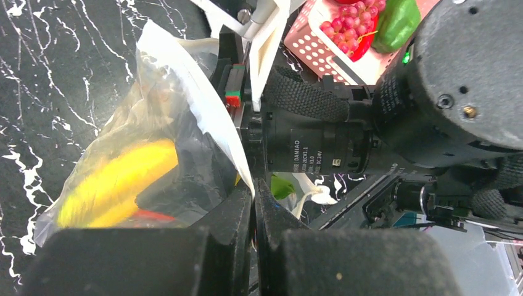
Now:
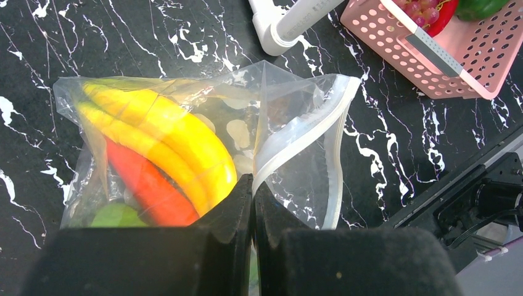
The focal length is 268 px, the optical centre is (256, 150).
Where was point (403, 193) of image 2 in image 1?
[337, 188]
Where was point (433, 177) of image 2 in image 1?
[361, 176]
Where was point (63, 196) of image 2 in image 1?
[24, 180]
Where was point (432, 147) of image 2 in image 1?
hidden
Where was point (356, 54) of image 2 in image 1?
[297, 71]
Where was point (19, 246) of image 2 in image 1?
out of view
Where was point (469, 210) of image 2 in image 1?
[390, 204]
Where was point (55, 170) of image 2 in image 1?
[18, 155]
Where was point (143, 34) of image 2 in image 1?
[113, 39]
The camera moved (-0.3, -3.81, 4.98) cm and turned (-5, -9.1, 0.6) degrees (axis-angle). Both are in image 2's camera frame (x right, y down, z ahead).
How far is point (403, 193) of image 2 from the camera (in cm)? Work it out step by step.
In image 1: (337, 188)
Lens distortion: small
With the camera's turn undone = (337, 188) rotated by (5, 9.1, -0.6) degrees = (386, 165)
Shift in y = 165 - 193 = -28 px
Pixels from centre = 165 - 150 = 15 px
Depth = (focal length * move down - pixels from centre * move ahead) / shift = (268 * (-3.81) - 15 * 4.98) / (-28) = (-1021.08 - 74.7) / (-28) = -1095.78 / (-28) = 39.1 cm
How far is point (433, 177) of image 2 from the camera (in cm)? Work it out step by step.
In image 1: (361, 176)
Lens distortion: small
With the camera's turn undone = (361, 176) rotated by (5, 9.1, -0.6) degrees = (413, 152)
Shift in y = 152 - 177 = -25 px
Pixels from centre = 152 - 150 = 2 px
Depth = (focal length * move down - pixels from centre * move ahead) / shift = (268 * (-3.81) - 2 * 4.98) / (-25) = (-1021.08 - 9.96) / (-25) = -1031.04 / (-25) = 41.2 cm
